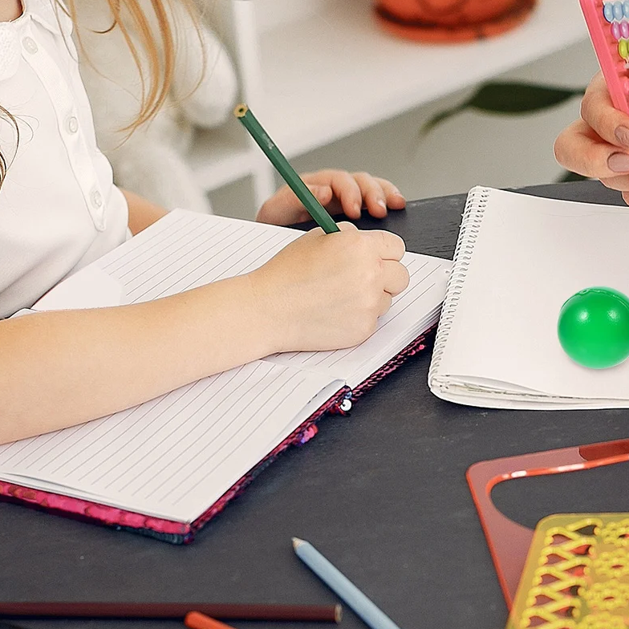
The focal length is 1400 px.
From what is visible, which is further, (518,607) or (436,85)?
(436,85)

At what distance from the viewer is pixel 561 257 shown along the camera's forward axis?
1.04 meters

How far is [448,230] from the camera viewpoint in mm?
1135

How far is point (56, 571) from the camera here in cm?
80

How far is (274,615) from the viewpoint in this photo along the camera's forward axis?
73cm

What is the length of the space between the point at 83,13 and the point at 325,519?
1175 mm

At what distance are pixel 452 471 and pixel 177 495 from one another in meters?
0.17

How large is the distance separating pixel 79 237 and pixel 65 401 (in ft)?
1.06

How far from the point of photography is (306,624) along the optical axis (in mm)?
731

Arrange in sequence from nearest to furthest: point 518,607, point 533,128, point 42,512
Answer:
point 518,607 < point 42,512 < point 533,128

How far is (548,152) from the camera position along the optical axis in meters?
2.71

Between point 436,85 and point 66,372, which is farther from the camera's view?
point 436,85

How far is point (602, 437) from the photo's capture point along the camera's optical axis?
85 centimetres

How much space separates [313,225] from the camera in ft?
3.92

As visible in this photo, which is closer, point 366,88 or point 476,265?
point 476,265

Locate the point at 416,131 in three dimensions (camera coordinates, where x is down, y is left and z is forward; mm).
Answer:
(-329, -184, 2531)

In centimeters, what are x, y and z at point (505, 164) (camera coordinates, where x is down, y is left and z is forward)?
(-29, -36, 268)

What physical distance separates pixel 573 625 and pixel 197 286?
17.7 inches

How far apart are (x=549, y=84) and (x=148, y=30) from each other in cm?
157

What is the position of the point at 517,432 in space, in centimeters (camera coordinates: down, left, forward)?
(7, -13, 87)

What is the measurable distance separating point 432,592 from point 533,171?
2.04 metres

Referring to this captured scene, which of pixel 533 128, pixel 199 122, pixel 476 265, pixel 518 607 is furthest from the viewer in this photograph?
pixel 533 128

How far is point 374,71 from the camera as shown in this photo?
2.16 metres
